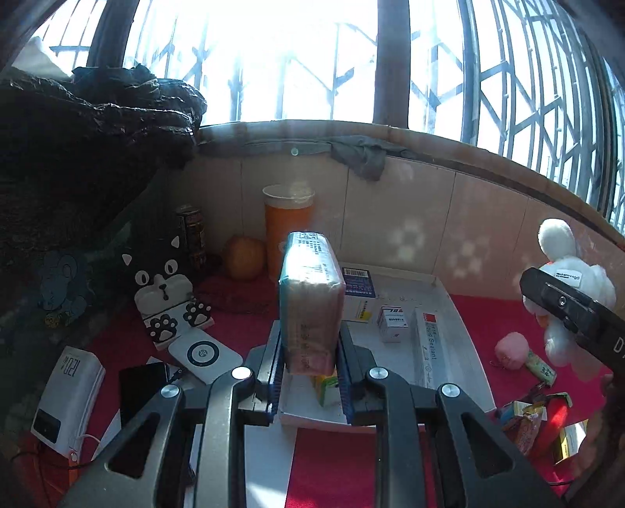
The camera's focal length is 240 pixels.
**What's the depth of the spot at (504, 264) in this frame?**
about 0.404m

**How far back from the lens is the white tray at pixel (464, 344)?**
about 0.288m

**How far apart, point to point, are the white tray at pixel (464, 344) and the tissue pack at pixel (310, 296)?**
about 0.322m

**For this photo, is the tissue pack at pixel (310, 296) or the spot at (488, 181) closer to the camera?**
the tissue pack at pixel (310, 296)

